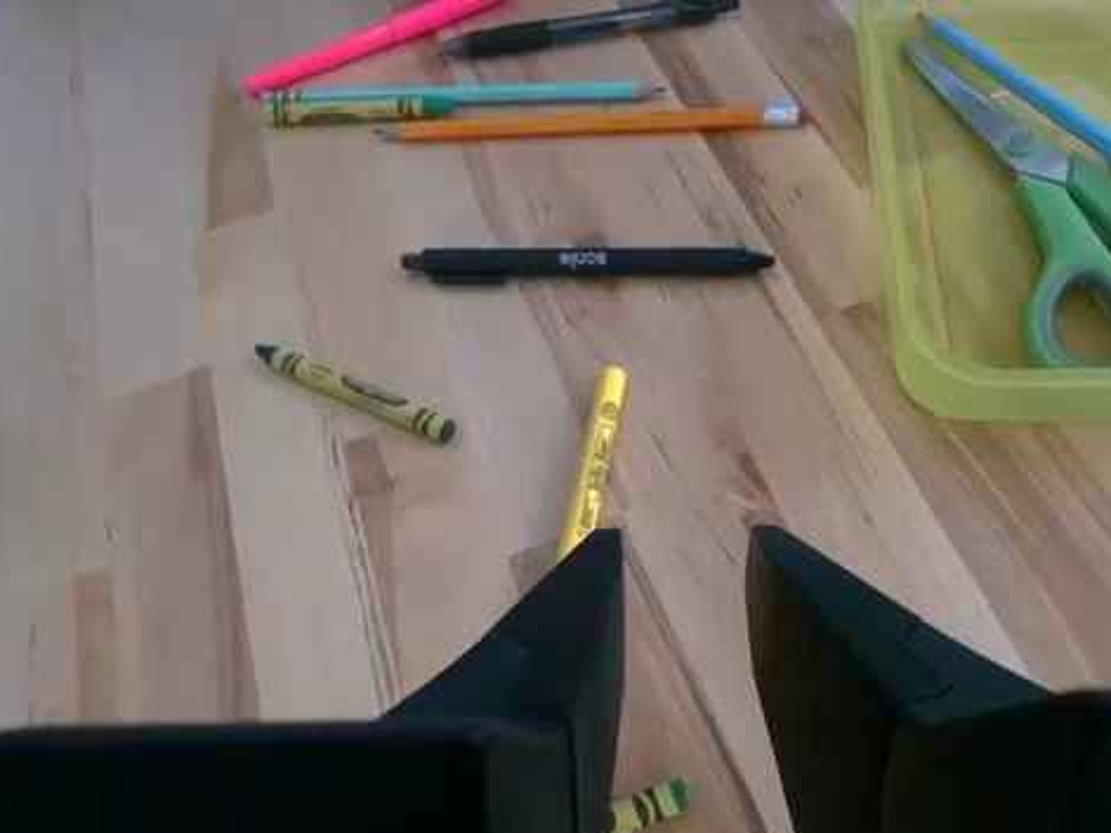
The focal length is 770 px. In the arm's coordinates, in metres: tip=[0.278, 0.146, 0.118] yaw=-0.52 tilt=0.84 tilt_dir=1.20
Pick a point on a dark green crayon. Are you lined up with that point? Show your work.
Dark green crayon: at (352, 392)
Spot straight below the gripper: (716, 693)
Gap right in the image ≈ -0.124 m
Gap up in the image ≈ 0.105 m
Image right, in the arm's axes = (cos(yaw), sin(yaw)) = (cos(-0.52), sin(-0.52)) = (0.868, -0.497)
Image up, in the arm's axes = (-sin(yaw), cos(yaw)) = (0.497, 0.868)
Move = gap right × image right + gap up × image up = -0.124 × (0.868, -0.497) + 0.105 × (0.497, 0.868) = (-0.055, 0.153) m
New position = tip + move = (0.278, 0.146) + (-0.055, 0.153) = (0.223, 0.299) m
Length of the move = √((-0.055)² + 0.153²) = 0.163 m
Lined up (within 0.02 m)? 0.163 ≥ 0.02, so no
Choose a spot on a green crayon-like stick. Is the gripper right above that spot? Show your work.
Green crayon-like stick: at (388, 109)
Spot straight below the gripper: (716, 693)
Gap right in the image ≈ -0.130 m
Gap up in the image ≈ 0.251 m
Image right, in the arm's axes = (cos(yaw), sin(yaw)) = (cos(-0.52), sin(-0.52)) = (0.868, -0.497)
Image up, in the arm's axes = (-sin(yaw), cos(yaw)) = (0.497, 0.868)
Move = gap right × image right + gap up × image up = -0.130 × (0.868, -0.497) + 0.251 × (0.497, 0.868) = (0.012, 0.282) m
New position = tip + move = (0.278, 0.146) + (0.012, 0.282) = (0.290, 0.428) m
Length of the move = √(0.012² + 0.282²) = 0.282 m
Lined up (within 0.02 m)? 0.282 ≥ 0.02, so no
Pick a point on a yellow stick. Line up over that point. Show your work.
Yellow stick: at (593, 461)
Spot straight below the gripper: (716, 693)
Gap right in the image ≈ -0.035 m
Gap up in the image ≈ 0.073 m
Image right, in the arm's axes = (cos(yaw), sin(yaw)) = (cos(-0.52), sin(-0.52)) = (0.868, -0.497)
Image up, in the arm's axes = (-sin(yaw), cos(yaw)) = (0.497, 0.868)
Move = gap right × image right + gap up × image up = -0.035 × (0.868, -0.497) + 0.073 × (0.497, 0.868) = (0.006, 0.081) m
New position = tip + move = (0.278, 0.146) + (0.006, 0.081) = (0.284, 0.227) m
Length of the move = √(0.006² + 0.081²) = 0.081 m
Lined up already (within 0.02 m)? 0.081 ≥ 0.02, so no
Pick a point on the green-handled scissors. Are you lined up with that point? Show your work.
Green-handled scissors: at (1098, 225)
Spot straight below the gripper: (716, 693)
Gap right in the image ≈ 0.147 m
Gap up in the image ≈ 0.157 m
Image right, in the arm's axes = (cos(yaw), sin(yaw)) = (cos(-0.52), sin(-0.52)) = (0.868, -0.497)
Image up, in the arm's axes = (-sin(yaw), cos(yaw)) = (0.497, 0.868)
Move = gap right × image right + gap up × image up = 0.147 × (0.868, -0.497) + 0.157 × (0.497, 0.868) = (0.206, 0.063) m
New position = tip + move = (0.278, 0.146) + (0.206, 0.063) = (0.484, 0.209) m
Length of the move = √(0.206² + 0.063²) = 0.215 m
Lined up (within 0.02 m)? 0.215 ≥ 0.02, so no
